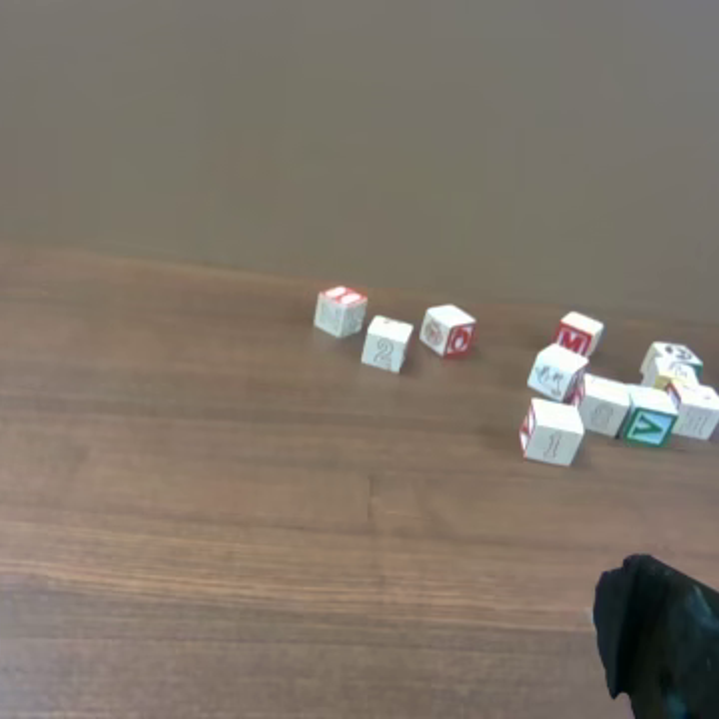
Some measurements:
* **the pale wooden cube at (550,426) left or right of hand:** right
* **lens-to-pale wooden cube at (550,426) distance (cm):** 41
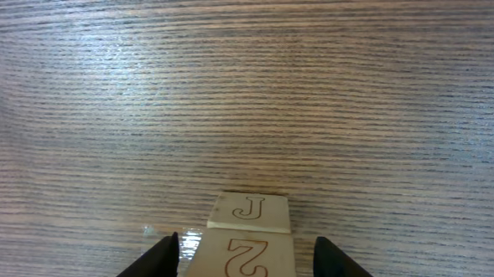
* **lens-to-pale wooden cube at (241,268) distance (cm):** 8
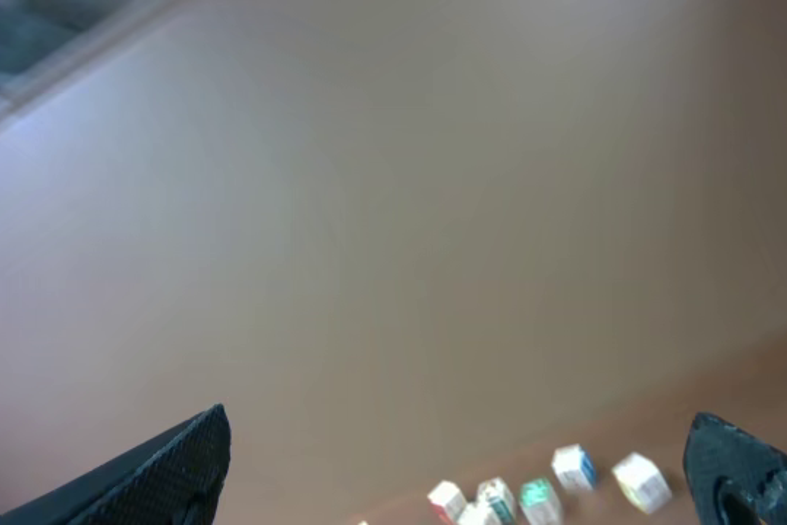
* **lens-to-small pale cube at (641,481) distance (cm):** 42
